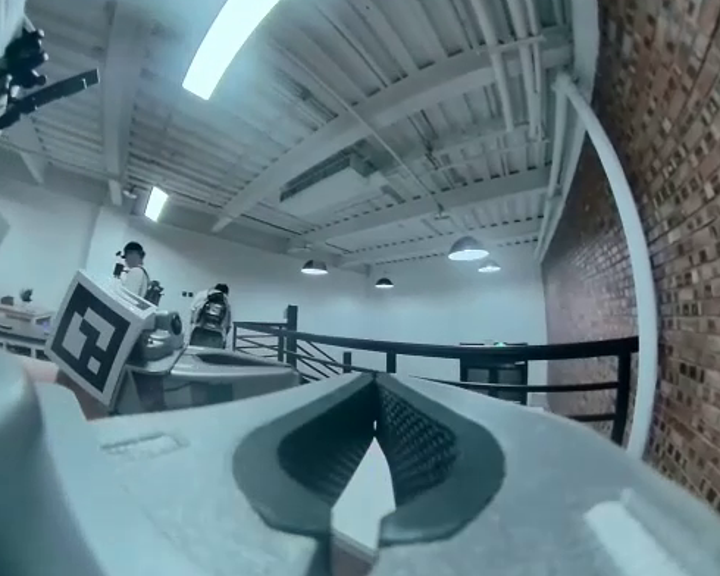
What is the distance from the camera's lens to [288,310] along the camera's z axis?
167.08 inches

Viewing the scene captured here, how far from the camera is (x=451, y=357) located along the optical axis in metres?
1.294

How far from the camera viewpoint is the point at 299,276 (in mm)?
5791

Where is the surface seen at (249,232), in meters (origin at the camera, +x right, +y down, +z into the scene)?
(-2.554, -1.216, 4.730)

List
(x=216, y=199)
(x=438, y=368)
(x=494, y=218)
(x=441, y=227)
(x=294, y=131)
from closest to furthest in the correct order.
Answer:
1. (x=294, y=131)
2. (x=216, y=199)
3. (x=494, y=218)
4. (x=441, y=227)
5. (x=438, y=368)

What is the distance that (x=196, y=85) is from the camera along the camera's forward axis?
83.9 centimetres

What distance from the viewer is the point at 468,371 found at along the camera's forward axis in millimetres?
6469

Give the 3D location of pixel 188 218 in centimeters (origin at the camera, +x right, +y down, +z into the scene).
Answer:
(-343.0, -130.0, 371.2)

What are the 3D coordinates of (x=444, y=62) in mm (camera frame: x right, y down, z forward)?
(611, -1661, 1094)

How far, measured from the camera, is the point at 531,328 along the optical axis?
199.70 inches

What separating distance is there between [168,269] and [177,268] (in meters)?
0.173

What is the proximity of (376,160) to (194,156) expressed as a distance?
95.38 inches

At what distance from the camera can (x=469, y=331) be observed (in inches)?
237.36

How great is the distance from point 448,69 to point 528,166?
1.991 metres

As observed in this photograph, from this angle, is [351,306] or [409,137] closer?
[409,137]

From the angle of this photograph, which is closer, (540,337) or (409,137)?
(409,137)

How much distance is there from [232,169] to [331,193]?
1.493 metres

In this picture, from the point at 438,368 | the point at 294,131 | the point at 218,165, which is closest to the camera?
the point at 294,131

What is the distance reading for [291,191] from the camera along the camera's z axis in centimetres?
283.7

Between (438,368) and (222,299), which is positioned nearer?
(222,299)

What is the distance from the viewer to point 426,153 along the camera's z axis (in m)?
1.961

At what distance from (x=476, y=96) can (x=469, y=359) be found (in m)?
2.174

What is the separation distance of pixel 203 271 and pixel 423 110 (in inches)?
185.24
